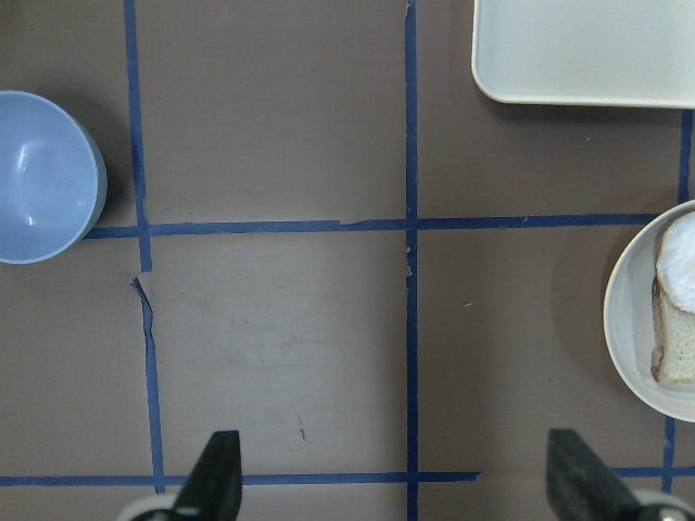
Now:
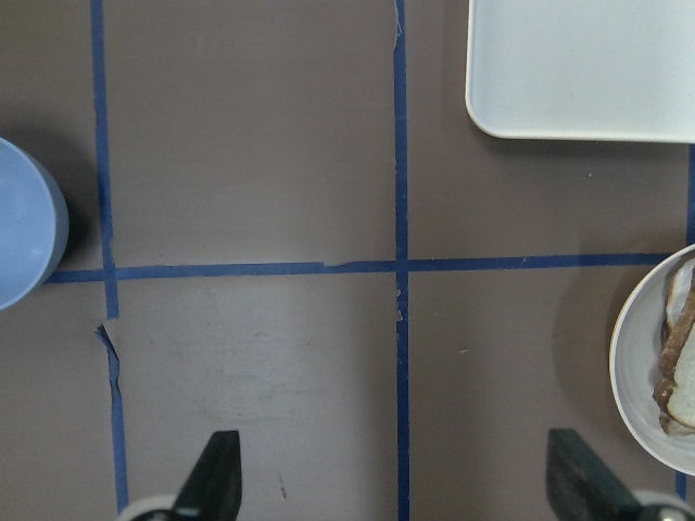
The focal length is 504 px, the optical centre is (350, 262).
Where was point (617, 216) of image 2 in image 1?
[614, 178]
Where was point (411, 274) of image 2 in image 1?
[419, 232]
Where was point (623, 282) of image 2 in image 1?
[617, 241]
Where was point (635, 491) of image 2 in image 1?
[627, 435]
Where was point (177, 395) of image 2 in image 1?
[205, 343]
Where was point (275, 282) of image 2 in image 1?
[294, 239]
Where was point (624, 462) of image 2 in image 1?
[617, 409]
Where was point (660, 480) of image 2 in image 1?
[651, 425]
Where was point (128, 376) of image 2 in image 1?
[160, 324]
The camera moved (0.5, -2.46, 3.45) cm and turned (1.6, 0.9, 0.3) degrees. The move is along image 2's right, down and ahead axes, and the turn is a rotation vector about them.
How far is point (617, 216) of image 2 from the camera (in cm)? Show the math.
Same point in image 1: (614, 178)
Lens distortion: small
With the camera's turn undone = (614, 178) rotated by (-1.6, -0.9, -0.3) degrees = (602, 192)
Parallax in y = 192 − 216 = -24 px
Pixels from centre = 192 − 262 = -70 px
Depth = (focal length × move down − pixels from centre × move ahead) ÷ parallax = (504 × (-2.46) − (-70) × 3.45) ÷ (-24) = (-1239.84 − (-241.5)) ÷ (-24) = -998.34 ÷ (-24) = 41.6 cm
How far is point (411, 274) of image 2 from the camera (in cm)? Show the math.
Same point in image 1: (419, 232)
Lens distortion: small
With the camera's turn undone = (419, 232) rotated by (-1.6, -0.9, -0.3) degrees = (411, 246)
Parallax in y = 246 − 274 = -28 px
Pixels from centre = 246 − 262 = -16 px
Depth = (focal length × move down − pixels from centre × move ahead) ÷ parallax = (504 × (-2.46) − (-16) × 3.45) ÷ (-28) = (-1239.84 − (-55.2)) ÷ (-28) = -1184.64 ÷ (-28) = 42.3 cm
